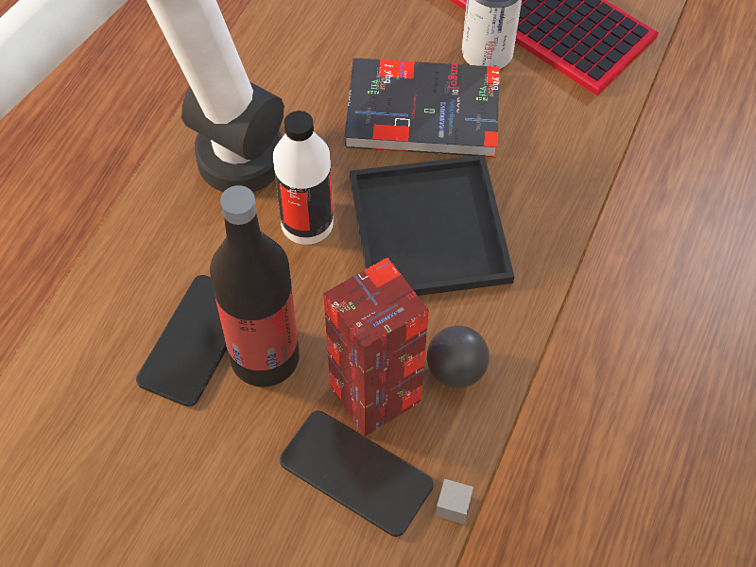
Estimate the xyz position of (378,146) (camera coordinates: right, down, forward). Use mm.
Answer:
(1, -166, 1409)

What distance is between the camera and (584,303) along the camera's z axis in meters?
2.057

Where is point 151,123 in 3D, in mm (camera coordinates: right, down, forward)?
(-441, -312, 2255)

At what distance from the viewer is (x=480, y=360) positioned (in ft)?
3.960

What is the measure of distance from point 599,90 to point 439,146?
0.221m

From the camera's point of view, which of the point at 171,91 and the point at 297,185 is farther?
the point at 171,91

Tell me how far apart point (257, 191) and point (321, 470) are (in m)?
0.365

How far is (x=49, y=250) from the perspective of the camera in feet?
6.911

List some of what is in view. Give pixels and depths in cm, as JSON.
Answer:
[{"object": "phone", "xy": [356, 472], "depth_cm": 119.2}, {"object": "bottle", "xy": [303, 180], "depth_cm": 123.3}]

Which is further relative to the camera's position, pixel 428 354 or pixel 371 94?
pixel 371 94

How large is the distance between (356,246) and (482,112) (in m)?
0.237

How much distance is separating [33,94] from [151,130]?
0.259 metres

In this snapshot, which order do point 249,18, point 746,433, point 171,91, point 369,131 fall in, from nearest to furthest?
point 369,131 → point 249,18 → point 746,433 → point 171,91

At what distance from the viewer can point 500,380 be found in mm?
1255

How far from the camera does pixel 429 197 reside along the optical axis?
1372 millimetres

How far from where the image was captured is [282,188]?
4.136ft

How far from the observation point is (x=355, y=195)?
1.359 metres

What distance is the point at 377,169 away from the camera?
1.378 m
